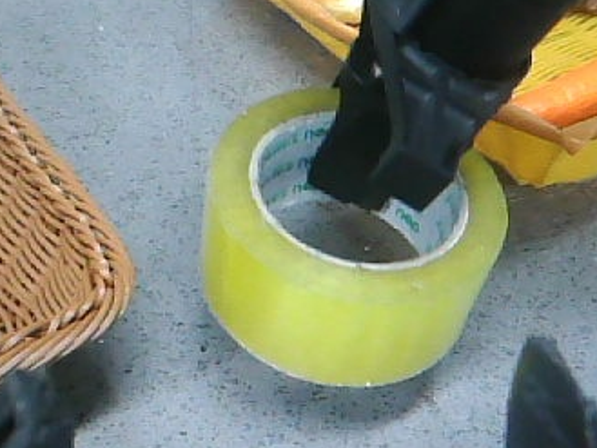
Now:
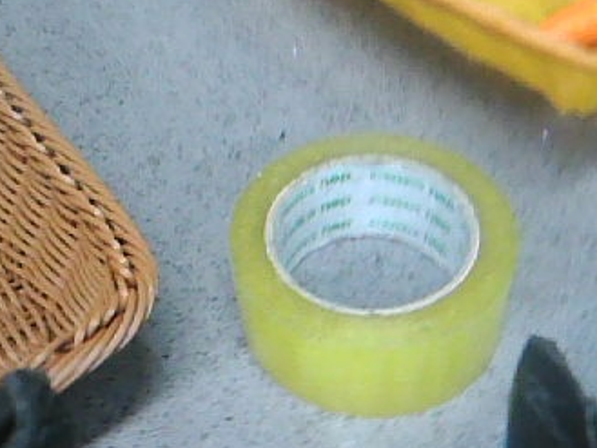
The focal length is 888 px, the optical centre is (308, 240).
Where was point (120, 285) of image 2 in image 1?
[98, 284]
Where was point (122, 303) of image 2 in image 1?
[98, 300]
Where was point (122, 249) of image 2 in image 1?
[103, 252]
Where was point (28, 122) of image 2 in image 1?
[23, 137]
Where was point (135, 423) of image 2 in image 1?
[91, 429]
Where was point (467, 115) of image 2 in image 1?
hidden
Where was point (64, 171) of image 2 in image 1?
[54, 181]
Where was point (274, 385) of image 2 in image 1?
[231, 406]
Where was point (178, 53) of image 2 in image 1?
[166, 103]
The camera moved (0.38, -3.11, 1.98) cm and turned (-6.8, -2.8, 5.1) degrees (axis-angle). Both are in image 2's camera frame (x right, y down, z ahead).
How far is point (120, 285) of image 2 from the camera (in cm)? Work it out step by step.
In image 1: (98, 284)
Lens distortion: small
Corrected for the turn = (98, 284) rotated by (6.8, 2.8, -5.1) degrees = (143, 195)
Shift in y = 195 - 285 = -90 px
Pixels from centre = 195 - 240 = -45 px
Depth = (focal length * move down - pixels from centre * move ahead) / shift = (888 * (-3.11) - (-45) * 1.98) / (-90) = (-2761.68 - (-89.1)) / (-90) = -2672.58 / (-90) = 29.7 cm
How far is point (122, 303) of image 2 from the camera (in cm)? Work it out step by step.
In image 1: (98, 300)
Lens distortion: small
Corrected for the turn = (98, 300) rotated by (6.8, 2.8, -5.1) degrees = (145, 211)
Shift in y = 211 - 303 = -92 px
Pixels from centre = 211 - 240 = -29 px
Depth = (focal length * move down - pixels from centre * move ahead) / shift = (888 * (-3.11) - (-29) * 1.98) / (-92) = (-2761.68 - (-57.42)) / (-92) = -2704.26 / (-92) = 29.4 cm
